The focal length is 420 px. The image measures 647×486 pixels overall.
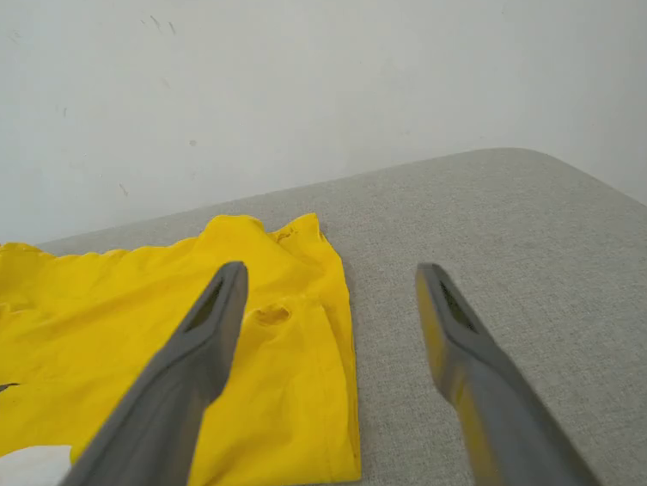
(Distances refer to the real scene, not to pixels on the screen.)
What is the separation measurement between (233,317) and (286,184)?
574 millimetres

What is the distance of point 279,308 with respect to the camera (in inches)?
10.99

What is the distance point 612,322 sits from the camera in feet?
0.816

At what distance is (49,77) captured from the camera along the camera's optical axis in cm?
55.0

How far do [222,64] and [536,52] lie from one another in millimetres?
450

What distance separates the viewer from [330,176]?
2.164ft

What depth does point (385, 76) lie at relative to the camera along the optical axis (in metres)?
0.589

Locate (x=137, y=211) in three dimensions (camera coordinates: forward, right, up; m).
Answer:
(0.658, -0.289, 0.050)

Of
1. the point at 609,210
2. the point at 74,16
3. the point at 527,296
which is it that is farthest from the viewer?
the point at 74,16

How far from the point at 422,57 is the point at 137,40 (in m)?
0.385

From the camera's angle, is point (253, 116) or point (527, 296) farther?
point (253, 116)

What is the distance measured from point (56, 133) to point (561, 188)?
64.1 centimetres

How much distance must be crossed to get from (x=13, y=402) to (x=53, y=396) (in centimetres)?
2.4

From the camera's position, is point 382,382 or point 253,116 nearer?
point 382,382

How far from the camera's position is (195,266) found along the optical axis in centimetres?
36.0

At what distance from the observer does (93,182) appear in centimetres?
62.9

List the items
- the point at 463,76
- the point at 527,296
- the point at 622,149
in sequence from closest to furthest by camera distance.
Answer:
1. the point at 527,296
2. the point at 463,76
3. the point at 622,149

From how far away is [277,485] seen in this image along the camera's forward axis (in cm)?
20.2

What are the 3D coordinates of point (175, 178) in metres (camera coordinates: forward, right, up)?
(0.638, -0.223, 0.098)

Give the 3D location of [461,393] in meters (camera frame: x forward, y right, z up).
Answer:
(0.078, 0.025, -0.028)

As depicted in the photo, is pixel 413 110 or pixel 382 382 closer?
pixel 382 382

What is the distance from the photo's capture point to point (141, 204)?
65.3cm
